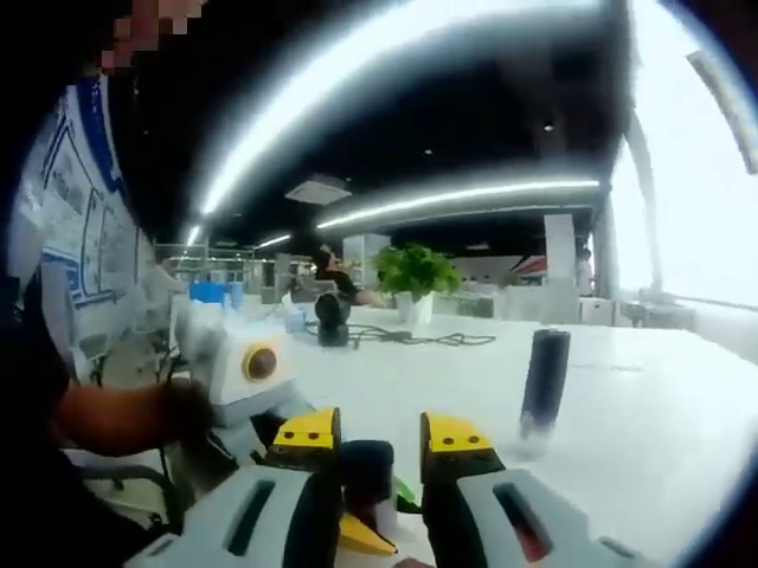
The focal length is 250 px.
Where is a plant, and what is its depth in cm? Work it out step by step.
Pixel: (415, 269)
Edges: (379, 279), (449, 261)
Span in pixels = √((449 − 379)² + (279 − 261)²) = 72 px
Physical span ≈ 28.1 cm
Distance from the camera = focal length × physical span ÷ span in pixels = 250 × 28.1 ÷ 72 = 97.6 cm
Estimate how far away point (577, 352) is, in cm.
49.7
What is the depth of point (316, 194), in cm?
389.0
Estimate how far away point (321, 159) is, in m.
3.039
